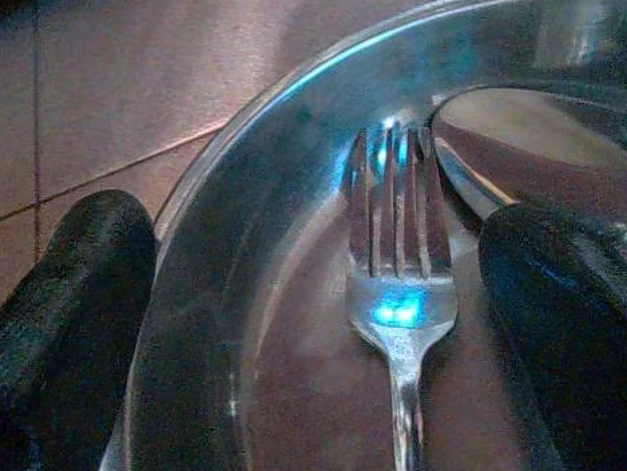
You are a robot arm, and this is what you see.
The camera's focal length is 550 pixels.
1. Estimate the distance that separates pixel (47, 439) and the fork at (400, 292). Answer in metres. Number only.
0.07
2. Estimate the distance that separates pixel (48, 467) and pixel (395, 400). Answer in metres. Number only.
0.06
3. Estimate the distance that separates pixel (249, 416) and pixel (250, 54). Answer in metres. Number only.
0.13
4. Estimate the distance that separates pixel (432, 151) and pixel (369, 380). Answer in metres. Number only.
0.06
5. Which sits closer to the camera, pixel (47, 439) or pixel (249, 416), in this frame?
pixel (47, 439)
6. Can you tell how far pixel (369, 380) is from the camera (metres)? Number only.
0.11
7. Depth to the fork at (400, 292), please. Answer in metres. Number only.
0.11
